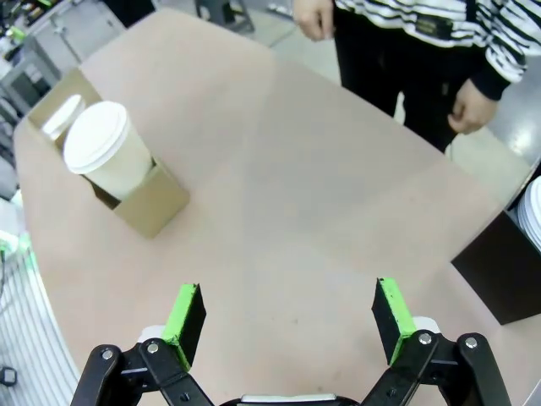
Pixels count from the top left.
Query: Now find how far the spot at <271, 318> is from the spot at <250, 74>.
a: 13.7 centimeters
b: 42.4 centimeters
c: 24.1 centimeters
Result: b: 42.4 centimeters
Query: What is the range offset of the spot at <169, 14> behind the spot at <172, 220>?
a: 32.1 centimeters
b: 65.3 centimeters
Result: a: 32.1 centimeters
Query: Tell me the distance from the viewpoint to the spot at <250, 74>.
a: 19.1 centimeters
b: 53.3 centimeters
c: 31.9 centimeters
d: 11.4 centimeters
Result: b: 53.3 centimeters
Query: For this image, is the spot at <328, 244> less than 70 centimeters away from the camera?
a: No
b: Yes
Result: b: Yes
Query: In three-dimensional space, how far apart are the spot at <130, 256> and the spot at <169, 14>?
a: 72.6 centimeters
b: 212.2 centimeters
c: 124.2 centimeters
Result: a: 72.6 centimeters
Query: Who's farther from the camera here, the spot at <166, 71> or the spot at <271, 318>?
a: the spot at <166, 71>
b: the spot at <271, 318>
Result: a: the spot at <166, 71>
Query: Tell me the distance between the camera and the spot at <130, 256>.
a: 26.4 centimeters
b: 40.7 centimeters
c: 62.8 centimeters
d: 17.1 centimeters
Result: b: 40.7 centimeters
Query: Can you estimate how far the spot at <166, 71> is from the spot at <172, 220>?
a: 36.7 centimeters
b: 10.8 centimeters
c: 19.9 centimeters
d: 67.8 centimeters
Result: a: 36.7 centimeters
